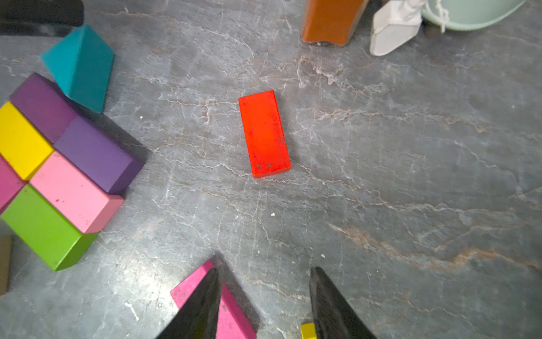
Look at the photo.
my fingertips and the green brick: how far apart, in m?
The green brick is located 0.155 metres from the end effector's fingertips.
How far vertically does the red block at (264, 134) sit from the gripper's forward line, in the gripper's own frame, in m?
In the tool frame, the up-or-down offset from the tool line to the red block at (264, 134) is 0.045 metres up.
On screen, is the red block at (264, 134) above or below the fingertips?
The red block at (264, 134) appears above the fingertips in the image.
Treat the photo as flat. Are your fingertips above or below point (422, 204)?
The fingertips appear below point (422, 204) in the photo.
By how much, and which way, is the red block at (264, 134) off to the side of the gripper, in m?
The lateral shift required before the jaws line up with the red block at (264, 134) is 0.002 metres left.
